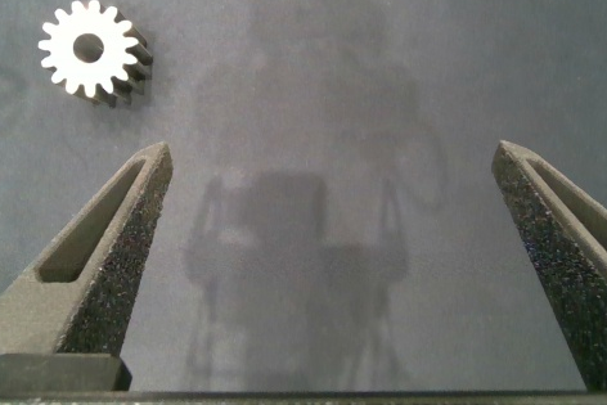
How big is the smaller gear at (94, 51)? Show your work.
True size: about 5.0 cm
Edges: (78, 95), (112, 7)
Apparent size = sqrt((112 - 78)^2 + (95 - 7)^2) = 94 px
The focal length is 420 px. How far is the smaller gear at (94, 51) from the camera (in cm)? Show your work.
Depth = focal length * true size / apparent size = 420 * 5.0 / 94 = 22.3 cm
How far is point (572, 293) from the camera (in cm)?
8.7
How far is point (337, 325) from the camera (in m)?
0.25
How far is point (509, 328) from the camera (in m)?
0.26
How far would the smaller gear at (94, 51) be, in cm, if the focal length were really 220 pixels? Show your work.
Depth = focal length * true size / apparent size = 220 * 5.0 / 94 = 11.7 cm
